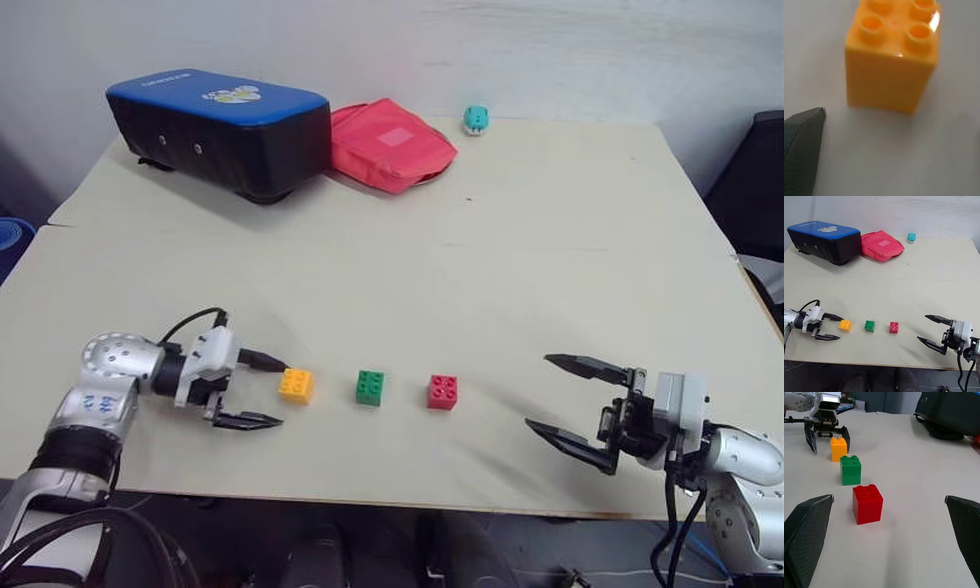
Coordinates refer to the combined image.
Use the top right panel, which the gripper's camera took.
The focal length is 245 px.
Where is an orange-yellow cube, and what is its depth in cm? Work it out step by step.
Location: (892, 57)
Edges: (845, 43), (938, 55)
Size in pixels = sqrt((938 - 845)^2 + (55 - 43)^2) = 94 px
True size ≈ 3.0 cm
Distance = focal length * true size / size in pixels = 245 * 3.0 / 94 = 7.8 cm
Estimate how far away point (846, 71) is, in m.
0.087
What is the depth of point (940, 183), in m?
0.091
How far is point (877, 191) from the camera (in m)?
0.089
